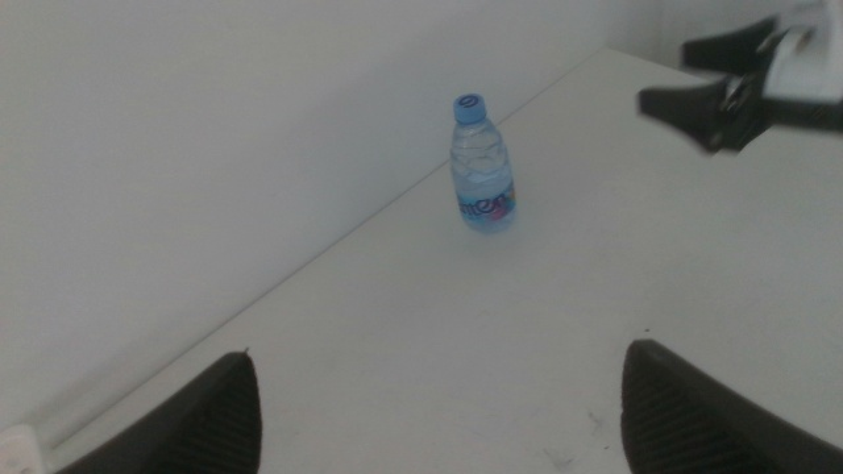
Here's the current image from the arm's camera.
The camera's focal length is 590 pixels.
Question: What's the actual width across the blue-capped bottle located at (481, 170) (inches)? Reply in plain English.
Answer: 2.4 inches wide.

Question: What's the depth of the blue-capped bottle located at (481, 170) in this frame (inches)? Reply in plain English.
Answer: Depth: 24.3 inches.

